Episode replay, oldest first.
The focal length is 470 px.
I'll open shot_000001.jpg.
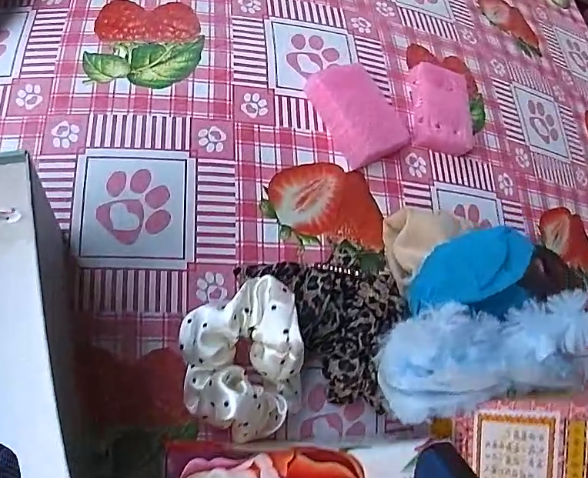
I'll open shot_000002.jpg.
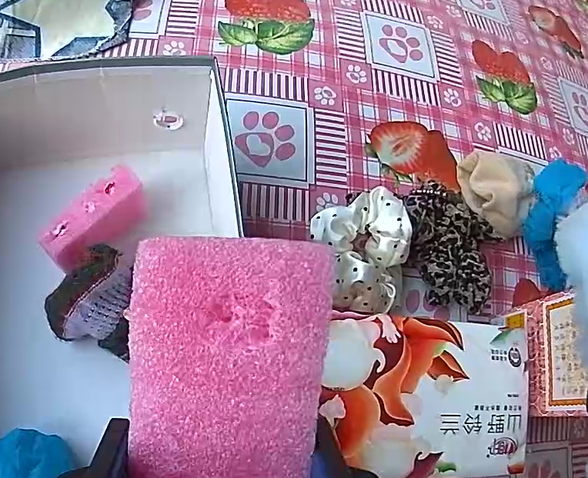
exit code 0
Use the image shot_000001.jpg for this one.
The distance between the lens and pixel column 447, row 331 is 8.3in.
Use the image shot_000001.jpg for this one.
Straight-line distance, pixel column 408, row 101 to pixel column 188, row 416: 11.1in.
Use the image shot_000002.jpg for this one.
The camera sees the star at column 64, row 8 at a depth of 13.2in.
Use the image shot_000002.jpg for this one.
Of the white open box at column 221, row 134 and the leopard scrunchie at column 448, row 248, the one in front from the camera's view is the white open box.
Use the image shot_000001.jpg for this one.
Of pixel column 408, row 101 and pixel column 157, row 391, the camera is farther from pixel column 408, row 101.
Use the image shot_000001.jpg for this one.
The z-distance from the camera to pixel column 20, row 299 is 9.1in.
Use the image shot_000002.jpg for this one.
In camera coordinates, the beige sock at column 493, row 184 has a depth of 13.5in.
